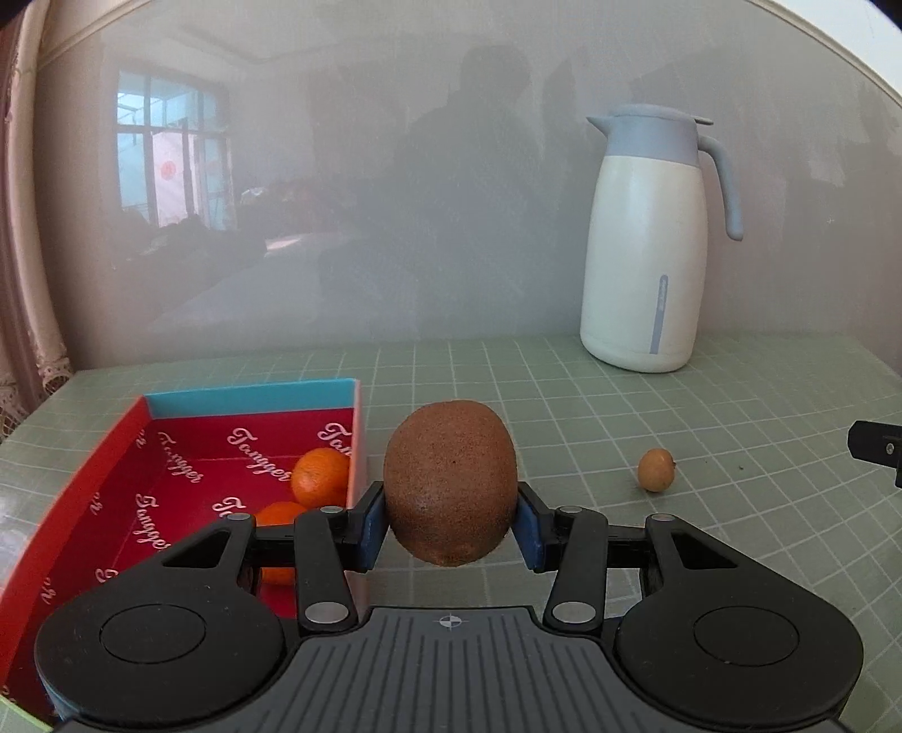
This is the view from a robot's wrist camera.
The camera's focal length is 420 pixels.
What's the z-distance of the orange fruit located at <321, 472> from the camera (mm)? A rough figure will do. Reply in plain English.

From the viewpoint of this photo, the orange fruit located at <321, 472> is 210 millimetres away.

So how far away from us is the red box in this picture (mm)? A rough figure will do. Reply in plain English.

The red box sits 262 millimetres from the camera.

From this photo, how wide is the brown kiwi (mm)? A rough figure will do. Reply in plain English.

The width across the brown kiwi works out to 40 millimetres.

